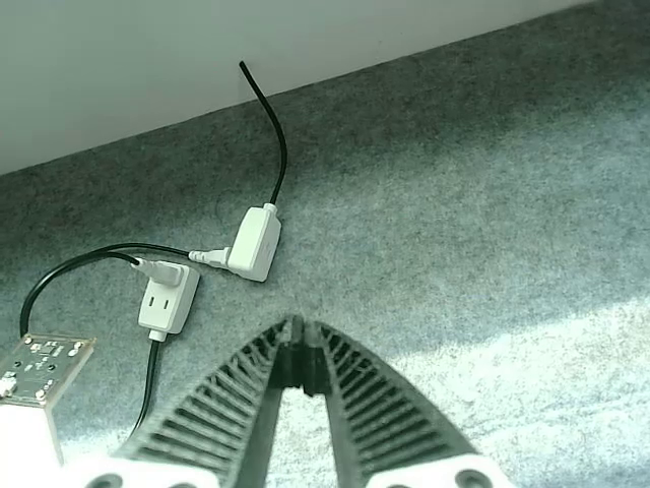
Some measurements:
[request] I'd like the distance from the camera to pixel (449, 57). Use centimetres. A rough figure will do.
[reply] ~39 centimetres
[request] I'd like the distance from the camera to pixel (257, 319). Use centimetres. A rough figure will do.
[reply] ~33 centimetres
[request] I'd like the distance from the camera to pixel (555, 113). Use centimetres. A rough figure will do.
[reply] ~36 centimetres
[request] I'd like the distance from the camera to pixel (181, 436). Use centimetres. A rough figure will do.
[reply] ~9 centimetres
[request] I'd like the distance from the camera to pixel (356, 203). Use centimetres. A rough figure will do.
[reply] ~36 centimetres
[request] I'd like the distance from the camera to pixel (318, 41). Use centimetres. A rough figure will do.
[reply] ~37 centimetres
